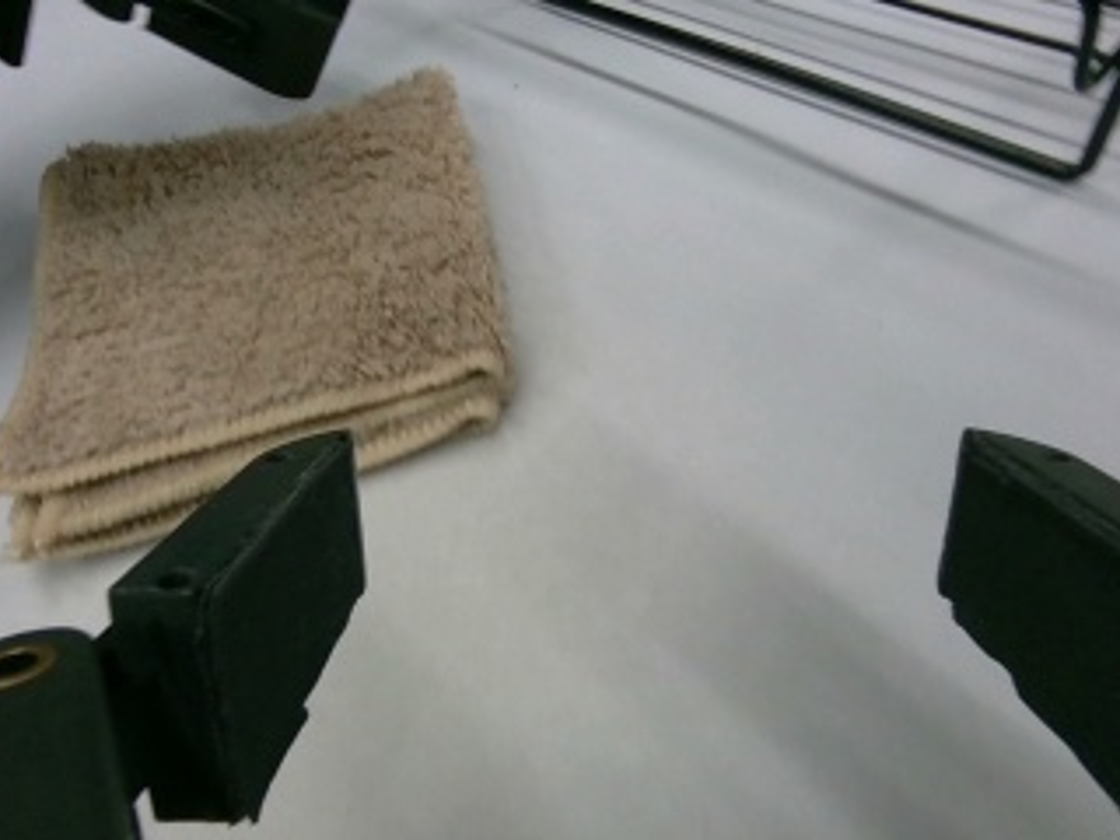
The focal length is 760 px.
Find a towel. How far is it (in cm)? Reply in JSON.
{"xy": [267, 285], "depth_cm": 19.7}
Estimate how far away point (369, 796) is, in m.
0.14
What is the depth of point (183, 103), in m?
0.29
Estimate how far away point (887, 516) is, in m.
0.15
